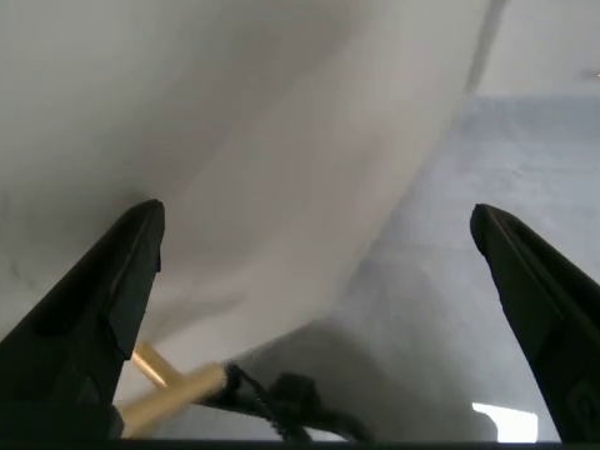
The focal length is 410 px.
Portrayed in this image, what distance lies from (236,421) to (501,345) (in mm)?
412

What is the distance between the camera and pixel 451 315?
0.66 metres

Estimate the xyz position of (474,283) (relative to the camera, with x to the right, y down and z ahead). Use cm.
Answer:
(27.5, 9.2, 65.5)

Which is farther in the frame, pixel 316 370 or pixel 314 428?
pixel 316 370

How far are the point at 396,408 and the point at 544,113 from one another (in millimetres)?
526

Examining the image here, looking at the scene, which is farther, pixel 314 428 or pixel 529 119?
pixel 529 119

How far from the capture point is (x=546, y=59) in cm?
47.8

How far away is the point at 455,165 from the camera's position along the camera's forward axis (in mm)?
683

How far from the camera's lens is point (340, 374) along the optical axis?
70.3 cm

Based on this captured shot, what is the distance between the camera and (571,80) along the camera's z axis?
521 millimetres

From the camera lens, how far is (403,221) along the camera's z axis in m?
0.70

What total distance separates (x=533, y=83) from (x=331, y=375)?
1.753 feet

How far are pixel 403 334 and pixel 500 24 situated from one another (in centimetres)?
46.4

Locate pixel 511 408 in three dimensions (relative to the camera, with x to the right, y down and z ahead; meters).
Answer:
(0.318, 0.275, 0.623)

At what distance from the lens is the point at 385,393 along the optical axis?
0.68 m

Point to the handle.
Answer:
(179, 383)

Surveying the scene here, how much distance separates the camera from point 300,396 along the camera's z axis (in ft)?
1.82
